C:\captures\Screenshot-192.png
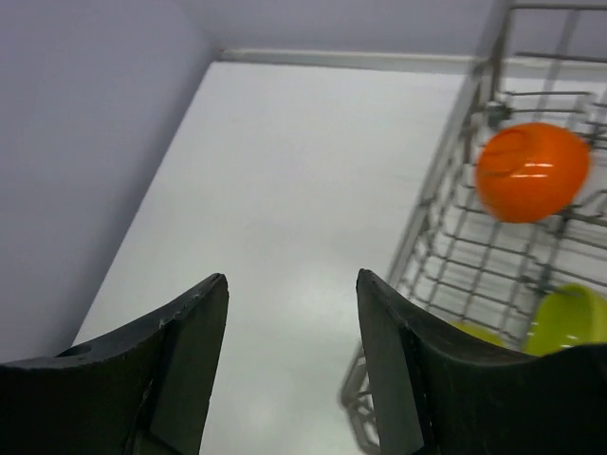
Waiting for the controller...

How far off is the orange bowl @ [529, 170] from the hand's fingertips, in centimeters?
31.5 centimeters.
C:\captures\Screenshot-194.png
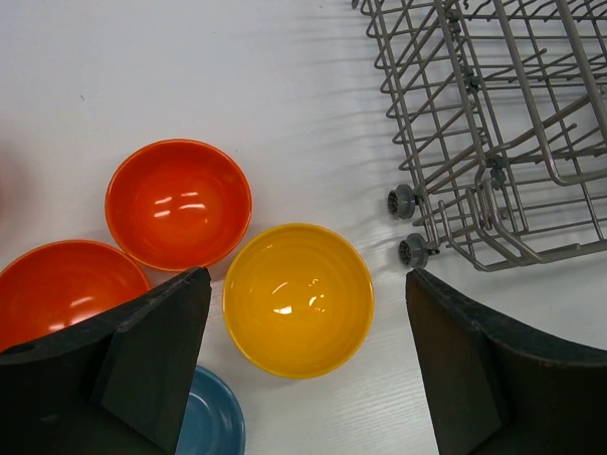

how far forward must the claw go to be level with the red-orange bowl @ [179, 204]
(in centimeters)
14.7 centimeters.
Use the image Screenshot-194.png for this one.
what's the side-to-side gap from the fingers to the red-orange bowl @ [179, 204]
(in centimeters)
11.8 centimeters to the left.
